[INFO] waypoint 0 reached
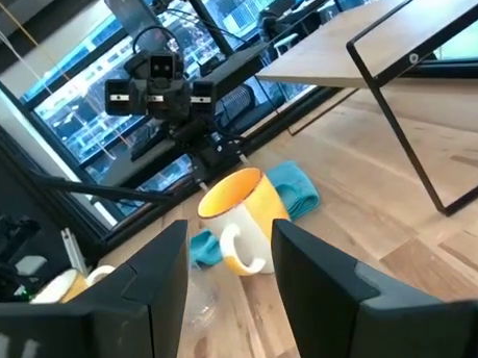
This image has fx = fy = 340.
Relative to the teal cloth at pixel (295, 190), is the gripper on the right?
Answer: nope
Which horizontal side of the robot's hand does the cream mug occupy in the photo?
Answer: right
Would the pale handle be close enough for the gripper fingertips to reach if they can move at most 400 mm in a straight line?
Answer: yep
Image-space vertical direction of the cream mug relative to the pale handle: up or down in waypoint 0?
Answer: up
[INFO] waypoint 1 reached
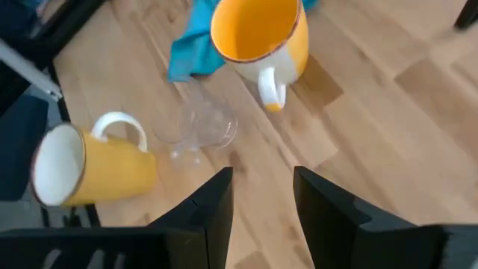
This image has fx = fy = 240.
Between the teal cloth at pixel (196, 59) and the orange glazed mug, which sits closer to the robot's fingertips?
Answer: orange glazed mug
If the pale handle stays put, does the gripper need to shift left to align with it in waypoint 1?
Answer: nope
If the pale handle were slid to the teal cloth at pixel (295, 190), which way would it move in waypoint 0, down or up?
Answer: up
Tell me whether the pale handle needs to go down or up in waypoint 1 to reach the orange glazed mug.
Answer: down
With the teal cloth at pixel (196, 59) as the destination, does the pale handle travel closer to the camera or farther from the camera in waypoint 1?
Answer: farther
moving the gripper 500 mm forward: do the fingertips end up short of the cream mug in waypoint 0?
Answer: nope
